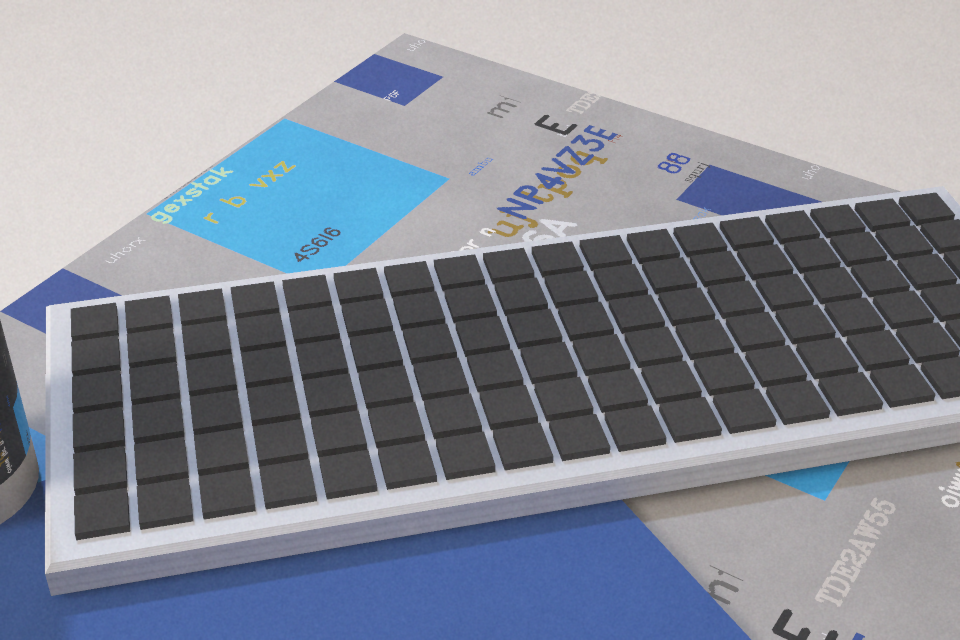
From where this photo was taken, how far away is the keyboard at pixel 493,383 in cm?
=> 48.2 cm
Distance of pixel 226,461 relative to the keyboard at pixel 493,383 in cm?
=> 9.3 cm
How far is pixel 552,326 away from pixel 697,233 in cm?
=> 8.1 cm
